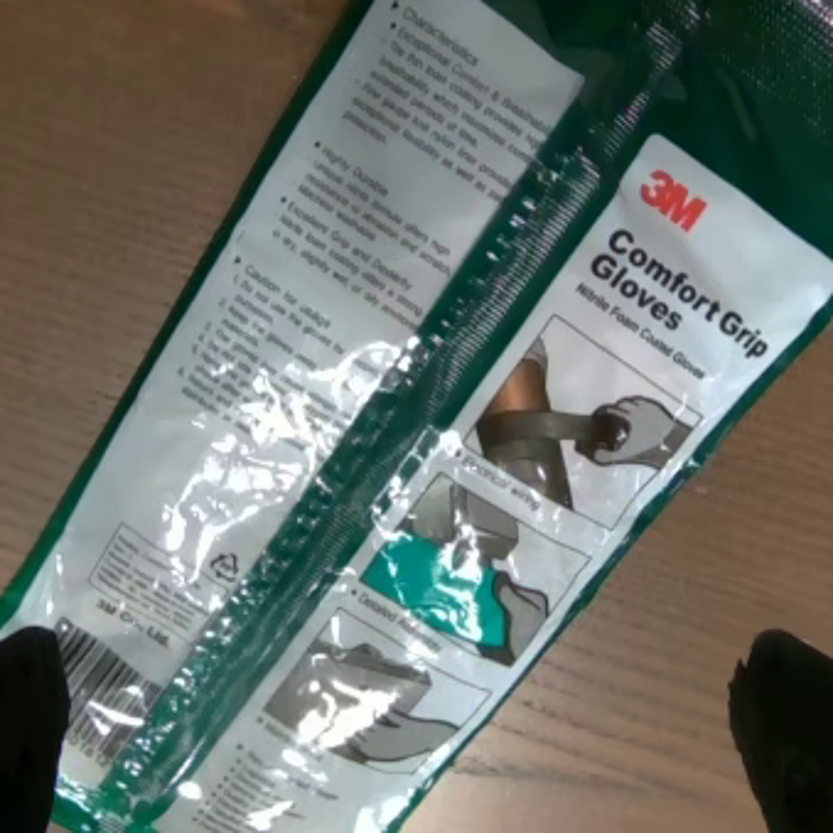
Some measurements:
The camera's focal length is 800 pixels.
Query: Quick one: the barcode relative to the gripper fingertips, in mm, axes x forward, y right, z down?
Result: [129, -79, 51]
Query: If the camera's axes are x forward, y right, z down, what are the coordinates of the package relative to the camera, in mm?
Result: [179, 50, -55]
